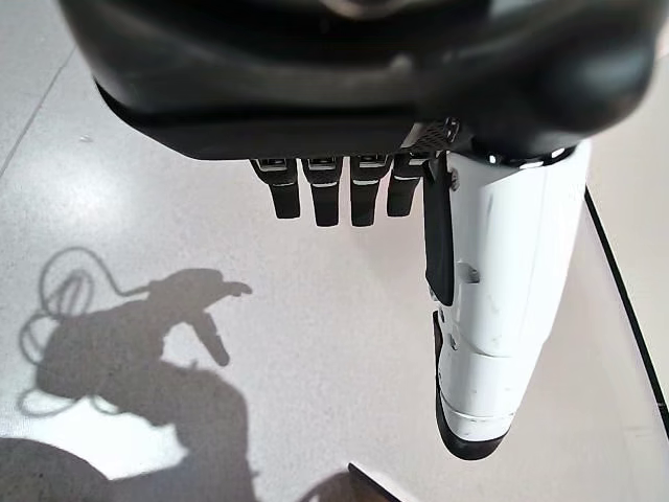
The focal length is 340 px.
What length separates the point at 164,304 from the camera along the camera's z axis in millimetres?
538

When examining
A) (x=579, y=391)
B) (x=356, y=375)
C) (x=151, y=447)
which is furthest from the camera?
(x=579, y=391)

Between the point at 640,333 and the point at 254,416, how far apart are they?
148.6 cm

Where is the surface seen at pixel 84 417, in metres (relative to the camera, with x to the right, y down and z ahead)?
(-0.345, 0.230, 0.443)

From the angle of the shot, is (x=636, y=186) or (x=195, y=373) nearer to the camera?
(x=195, y=373)

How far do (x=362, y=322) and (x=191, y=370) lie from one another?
350mm

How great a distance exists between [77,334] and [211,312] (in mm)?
180

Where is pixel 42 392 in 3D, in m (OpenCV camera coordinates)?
(-0.392, 0.193, 0.433)

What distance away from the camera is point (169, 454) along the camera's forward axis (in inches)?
18.57

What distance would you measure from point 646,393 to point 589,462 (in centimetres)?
52.2

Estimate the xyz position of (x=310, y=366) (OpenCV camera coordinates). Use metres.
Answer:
(-0.062, 0.229, 0.630)

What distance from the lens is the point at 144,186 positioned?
0.59m

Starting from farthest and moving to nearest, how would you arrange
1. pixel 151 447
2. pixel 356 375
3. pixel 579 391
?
pixel 579 391, pixel 356 375, pixel 151 447

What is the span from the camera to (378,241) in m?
0.86

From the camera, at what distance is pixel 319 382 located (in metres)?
0.63

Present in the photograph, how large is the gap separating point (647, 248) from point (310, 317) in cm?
139.3

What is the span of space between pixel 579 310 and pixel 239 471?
1234mm

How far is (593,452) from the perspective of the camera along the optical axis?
37.15 inches

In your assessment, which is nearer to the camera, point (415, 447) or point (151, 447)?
point (151, 447)

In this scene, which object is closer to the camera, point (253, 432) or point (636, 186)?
point (253, 432)

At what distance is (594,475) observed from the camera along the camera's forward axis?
907 millimetres

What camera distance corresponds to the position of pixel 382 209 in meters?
0.91

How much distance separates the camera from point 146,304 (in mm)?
526
